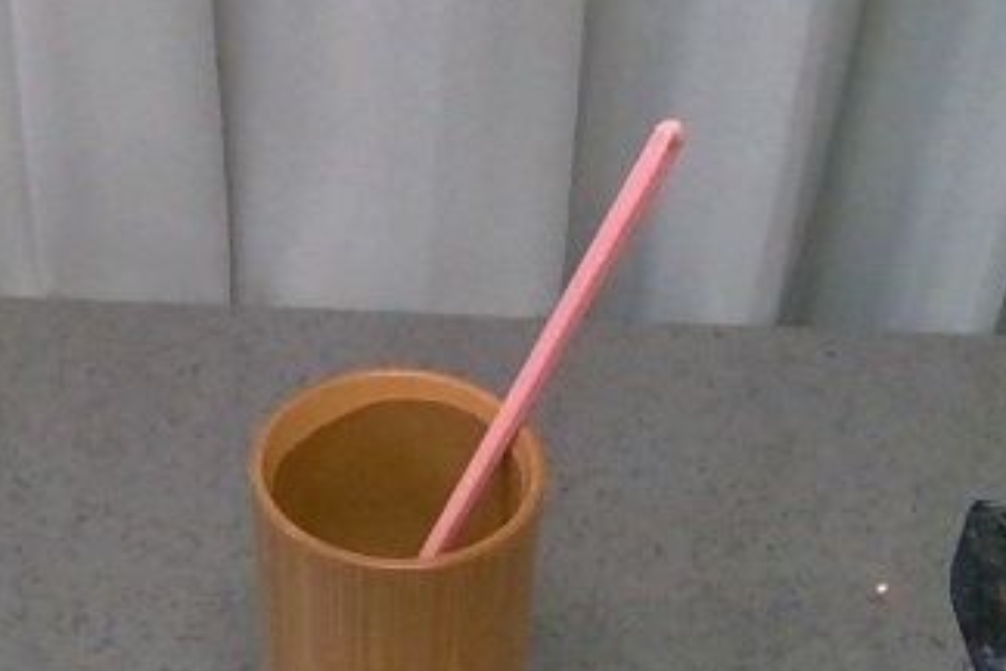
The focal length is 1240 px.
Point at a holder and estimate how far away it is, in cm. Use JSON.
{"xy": [398, 657], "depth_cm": 32.8}
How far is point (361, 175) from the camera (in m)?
0.60
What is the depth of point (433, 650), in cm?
32.8
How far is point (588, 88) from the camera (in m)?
0.60
